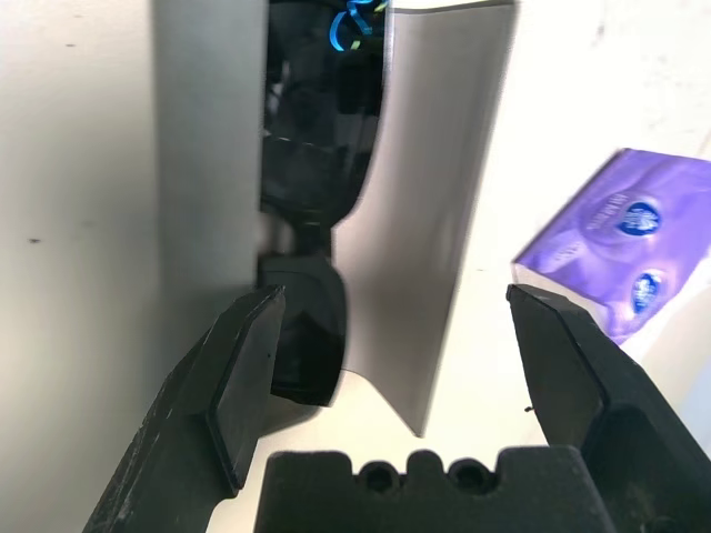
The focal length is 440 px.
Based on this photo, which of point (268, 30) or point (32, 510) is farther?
point (32, 510)

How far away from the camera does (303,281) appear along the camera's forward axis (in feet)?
0.47

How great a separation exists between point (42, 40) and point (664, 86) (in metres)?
0.36

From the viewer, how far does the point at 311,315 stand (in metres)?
0.15

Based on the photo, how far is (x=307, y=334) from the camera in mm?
151

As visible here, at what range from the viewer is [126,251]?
128 millimetres

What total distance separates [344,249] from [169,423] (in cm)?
11.4

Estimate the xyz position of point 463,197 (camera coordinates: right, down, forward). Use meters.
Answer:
(0.038, -0.023, 0.148)

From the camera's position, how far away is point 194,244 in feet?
0.43

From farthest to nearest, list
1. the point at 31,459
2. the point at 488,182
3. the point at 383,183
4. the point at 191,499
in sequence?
the point at 488,182 → the point at 383,183 → the point at 31,459 → the point at 191,499

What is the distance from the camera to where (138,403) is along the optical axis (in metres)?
0.15

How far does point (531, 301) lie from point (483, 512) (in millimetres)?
67

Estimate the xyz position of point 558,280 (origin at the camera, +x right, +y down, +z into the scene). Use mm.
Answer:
(116, 9, 244)

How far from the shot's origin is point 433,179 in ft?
0.52

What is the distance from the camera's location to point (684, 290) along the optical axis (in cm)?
27.7

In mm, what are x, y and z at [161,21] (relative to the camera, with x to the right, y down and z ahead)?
(-48, -62, 110)

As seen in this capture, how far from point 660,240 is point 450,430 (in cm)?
17.7

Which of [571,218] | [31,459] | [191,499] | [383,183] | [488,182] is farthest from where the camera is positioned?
[571,218]

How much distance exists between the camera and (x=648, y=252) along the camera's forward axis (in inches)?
9.24

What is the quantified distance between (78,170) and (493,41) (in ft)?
0.40

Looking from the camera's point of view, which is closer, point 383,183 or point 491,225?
point 383,183

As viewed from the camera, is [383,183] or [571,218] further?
[571,218]

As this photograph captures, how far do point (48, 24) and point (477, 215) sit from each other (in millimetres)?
188
